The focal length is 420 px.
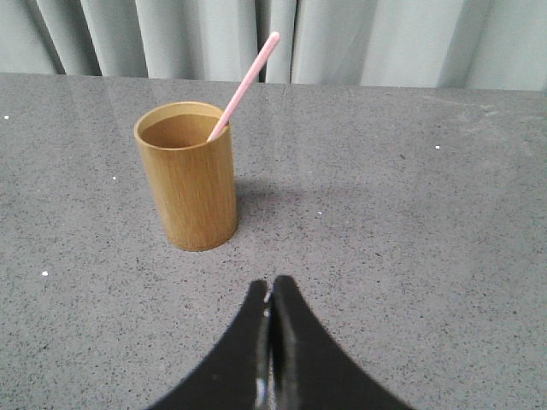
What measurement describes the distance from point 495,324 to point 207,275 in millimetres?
259

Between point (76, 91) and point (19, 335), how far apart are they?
438 mm

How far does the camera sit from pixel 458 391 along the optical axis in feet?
1.059

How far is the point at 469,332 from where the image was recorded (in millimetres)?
359

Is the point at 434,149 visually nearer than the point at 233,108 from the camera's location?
No

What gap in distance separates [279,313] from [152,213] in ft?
1.314

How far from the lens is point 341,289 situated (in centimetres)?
39.2

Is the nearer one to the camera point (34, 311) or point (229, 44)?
point (34, 311)

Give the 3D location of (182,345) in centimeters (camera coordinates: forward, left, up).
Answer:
(35.4, 7.4, -12.6)

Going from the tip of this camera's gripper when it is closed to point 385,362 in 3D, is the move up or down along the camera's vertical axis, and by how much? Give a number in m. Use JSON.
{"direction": "down", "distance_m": 0.103}

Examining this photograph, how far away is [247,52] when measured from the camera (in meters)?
0.675

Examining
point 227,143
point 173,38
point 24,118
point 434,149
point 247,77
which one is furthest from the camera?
point 173,38

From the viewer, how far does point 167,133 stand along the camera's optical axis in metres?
0.405

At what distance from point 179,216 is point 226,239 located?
2.50 inches

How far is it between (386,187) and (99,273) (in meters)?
0.327

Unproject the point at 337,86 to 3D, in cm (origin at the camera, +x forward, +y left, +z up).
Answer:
(68.2, -10.8, 17.5)

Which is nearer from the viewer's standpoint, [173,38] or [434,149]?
[434,149]

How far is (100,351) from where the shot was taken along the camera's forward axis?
35.1 cm

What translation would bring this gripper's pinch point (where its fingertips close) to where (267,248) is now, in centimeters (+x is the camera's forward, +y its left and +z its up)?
(31.4, 0.6, -2.2)

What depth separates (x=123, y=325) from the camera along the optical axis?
14.48 inches

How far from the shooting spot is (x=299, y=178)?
515 millimetres

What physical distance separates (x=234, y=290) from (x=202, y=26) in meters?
0.462

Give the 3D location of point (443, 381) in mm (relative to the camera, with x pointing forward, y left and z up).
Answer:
(328, -133, -144)

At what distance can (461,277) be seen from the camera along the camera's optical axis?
1.318 feet

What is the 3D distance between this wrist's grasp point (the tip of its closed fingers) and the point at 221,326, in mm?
266

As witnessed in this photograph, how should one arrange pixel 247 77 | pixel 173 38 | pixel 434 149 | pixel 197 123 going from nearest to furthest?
1. pixel 247 77
2. pixel 197 123
3. pixel 434 149
4. pixel 173 38

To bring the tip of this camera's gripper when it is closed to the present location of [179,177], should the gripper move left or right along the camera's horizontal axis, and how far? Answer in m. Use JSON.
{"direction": "left", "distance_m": 0.081}
